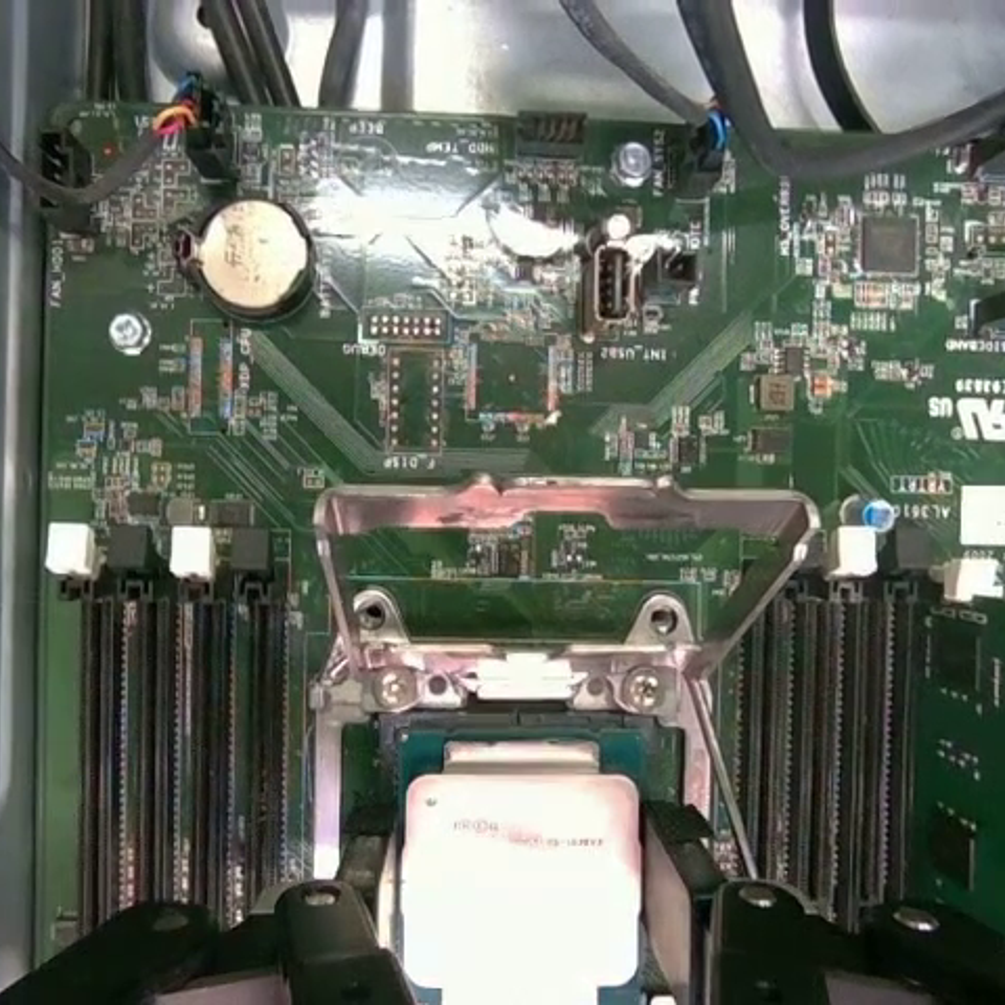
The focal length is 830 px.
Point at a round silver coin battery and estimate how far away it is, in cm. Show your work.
Location: (252, 250)
Edges: (225, 202), (271, 318)
Span in pixels = √((271 - 225)² + (318 - 202)²) = 125 px
True span ≈ 2.3 cm
Depth = focal length · true span / span in pixels = 830 · 2.3 / 125 = 15.3 cm
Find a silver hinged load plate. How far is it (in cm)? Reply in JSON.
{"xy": [551, 511], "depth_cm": 16.2}
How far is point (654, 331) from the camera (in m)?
0.16
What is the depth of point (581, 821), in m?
0.15
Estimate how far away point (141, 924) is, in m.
0.10
